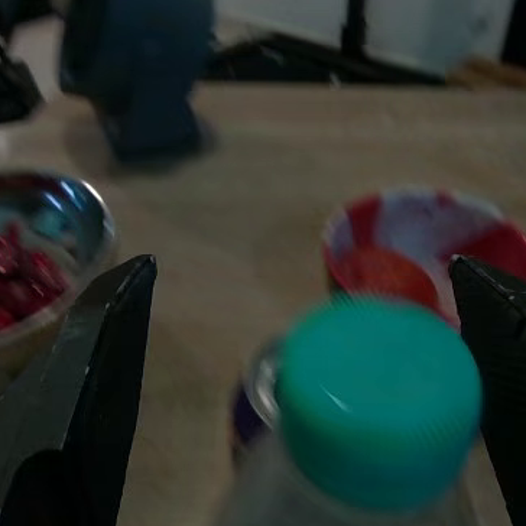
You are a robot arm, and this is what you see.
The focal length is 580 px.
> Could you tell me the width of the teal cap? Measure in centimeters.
2.8
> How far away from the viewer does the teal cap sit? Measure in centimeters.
7.9
